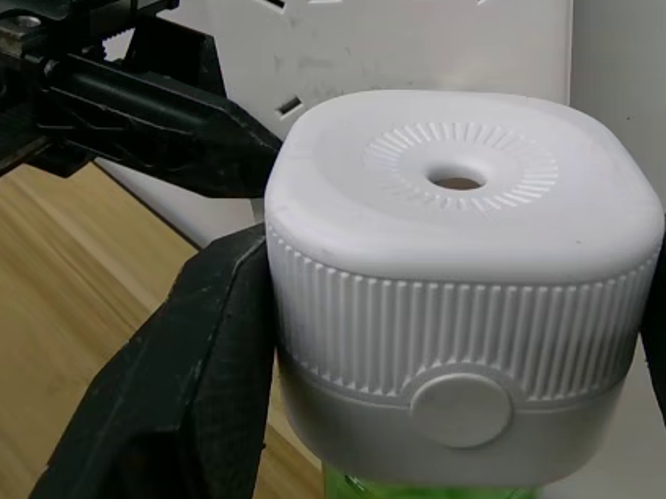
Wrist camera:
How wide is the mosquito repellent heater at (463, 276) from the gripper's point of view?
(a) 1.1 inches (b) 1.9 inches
(b)

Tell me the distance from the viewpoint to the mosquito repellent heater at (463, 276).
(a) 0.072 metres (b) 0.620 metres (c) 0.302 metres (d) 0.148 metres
(a)

